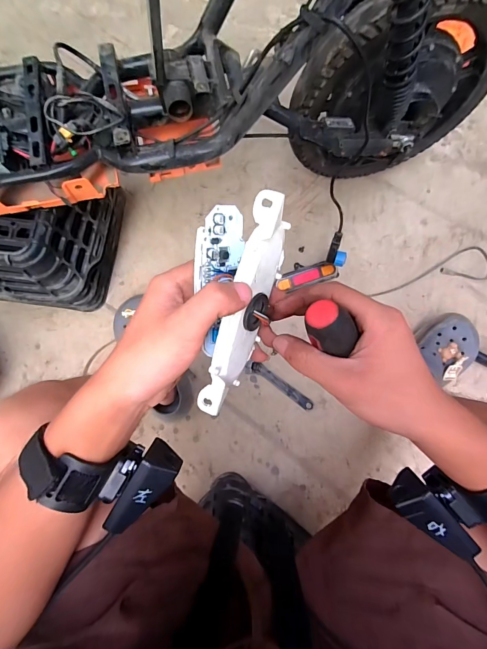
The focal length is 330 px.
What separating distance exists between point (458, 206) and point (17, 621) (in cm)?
101.1

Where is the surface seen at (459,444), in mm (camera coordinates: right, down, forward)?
(139, 77, 212)

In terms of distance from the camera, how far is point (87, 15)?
88.2 centimetres

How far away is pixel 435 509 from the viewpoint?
0.788 feet

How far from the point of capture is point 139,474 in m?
0.24

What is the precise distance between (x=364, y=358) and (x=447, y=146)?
0.89 m

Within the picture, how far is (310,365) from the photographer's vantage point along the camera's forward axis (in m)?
0.23

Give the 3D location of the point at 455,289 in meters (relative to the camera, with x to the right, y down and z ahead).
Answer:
(0.492, -0.081, 0.770)

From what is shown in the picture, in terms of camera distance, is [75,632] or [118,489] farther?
[75,632]

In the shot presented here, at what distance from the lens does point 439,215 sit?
2.621ft

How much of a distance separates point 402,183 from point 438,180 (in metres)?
0.09

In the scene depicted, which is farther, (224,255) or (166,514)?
(166,514)

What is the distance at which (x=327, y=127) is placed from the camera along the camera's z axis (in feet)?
1.77

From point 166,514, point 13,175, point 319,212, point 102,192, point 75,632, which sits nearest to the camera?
point 75,632

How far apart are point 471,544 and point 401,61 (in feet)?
1.79

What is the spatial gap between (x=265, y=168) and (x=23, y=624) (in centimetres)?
86.5

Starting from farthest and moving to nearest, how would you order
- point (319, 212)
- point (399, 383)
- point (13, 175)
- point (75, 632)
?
point (319, 212)
point (13, 175)
point (75, 632)
point (399, 383)

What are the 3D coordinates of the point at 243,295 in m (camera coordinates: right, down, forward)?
(0.000, -0.018, 0.207)

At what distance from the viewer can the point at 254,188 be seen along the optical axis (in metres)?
0.82

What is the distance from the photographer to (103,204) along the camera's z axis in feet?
2.21

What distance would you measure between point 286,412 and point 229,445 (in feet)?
0.46

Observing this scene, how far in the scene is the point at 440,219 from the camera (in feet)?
2.62

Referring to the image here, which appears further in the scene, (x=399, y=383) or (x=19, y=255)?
(x=19, y=255)
